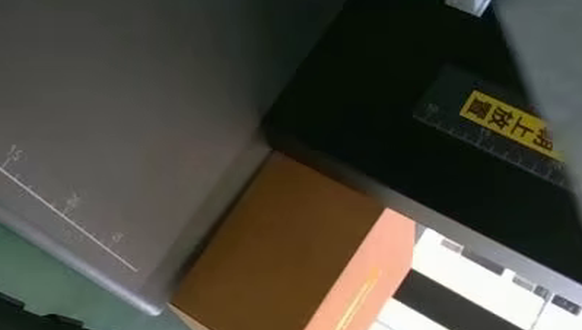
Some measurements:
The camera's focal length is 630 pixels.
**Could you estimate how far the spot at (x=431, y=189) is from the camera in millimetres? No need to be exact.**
Roughly 402 millimetres.

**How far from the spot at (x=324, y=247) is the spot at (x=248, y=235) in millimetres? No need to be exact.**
That's roughly 57 millimetres.

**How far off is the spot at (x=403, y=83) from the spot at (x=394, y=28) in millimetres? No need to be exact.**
roughly 47 millimetres

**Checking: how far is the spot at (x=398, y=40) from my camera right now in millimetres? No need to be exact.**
I'd estimate 454 millimetres.

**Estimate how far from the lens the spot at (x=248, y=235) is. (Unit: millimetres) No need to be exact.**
466 millimetres, roughly.

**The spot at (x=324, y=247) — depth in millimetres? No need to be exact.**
The camera is 454 millimetres from the spot at (x=324, y=247).

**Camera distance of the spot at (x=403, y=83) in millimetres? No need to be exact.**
Approximately 438 millimetres.

